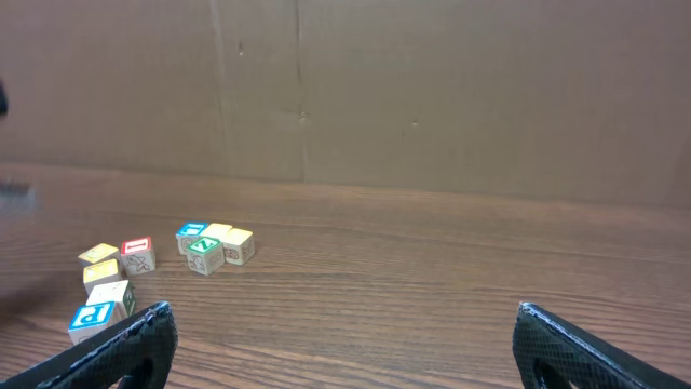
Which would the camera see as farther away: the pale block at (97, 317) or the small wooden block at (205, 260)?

the small wooden block

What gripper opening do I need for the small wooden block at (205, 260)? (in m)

0.038 m

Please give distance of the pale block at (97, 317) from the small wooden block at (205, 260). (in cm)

11.6 cm

